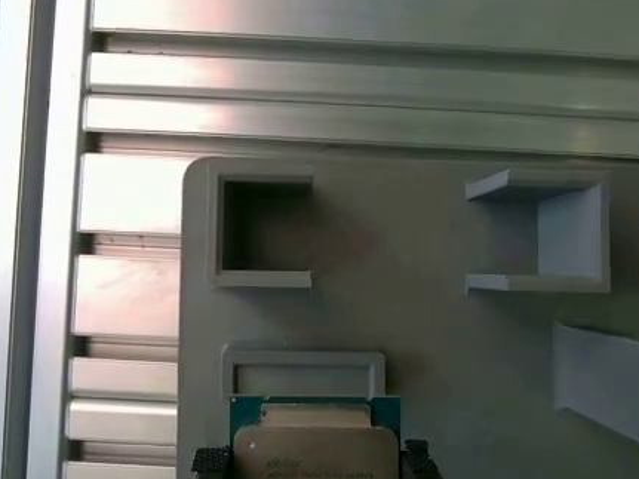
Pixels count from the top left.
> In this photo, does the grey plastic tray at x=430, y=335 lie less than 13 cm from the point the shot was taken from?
No.
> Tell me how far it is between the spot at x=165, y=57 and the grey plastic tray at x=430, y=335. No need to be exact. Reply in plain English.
The vector from the spot at x=165, y=57 to the grey plastic tray at x=430, y=335 has a length of 15 cm.
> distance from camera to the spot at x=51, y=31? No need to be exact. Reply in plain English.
In this image, the depth of the spot at x=51, y=31 is roughly 23 cm.
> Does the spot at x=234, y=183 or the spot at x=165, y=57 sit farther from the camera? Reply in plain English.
Ranking the spot at x=234, y=183 and the spot at x=165, y=57 by depth, the farther comes out as the spot at x=165, y=57.
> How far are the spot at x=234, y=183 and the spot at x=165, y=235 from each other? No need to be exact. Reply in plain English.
Going straight from the spot at x=234, y=183 to the spot at x=165, y=235 covers 5 cm.
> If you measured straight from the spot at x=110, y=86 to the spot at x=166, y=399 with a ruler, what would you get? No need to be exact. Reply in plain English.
The real-world distance between the spot at x=110, y=86 and the spot at x=166, y=399 is approximately 12 cm.
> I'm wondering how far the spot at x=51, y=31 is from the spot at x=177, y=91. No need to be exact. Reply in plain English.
As the crow flies, the spot at x=177, y=91 to the spot at x=51, y=31 is 6 cm.
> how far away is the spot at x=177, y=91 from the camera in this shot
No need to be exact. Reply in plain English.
The spot at x=177, y=91 lies at roughly 23 cm from the camera.
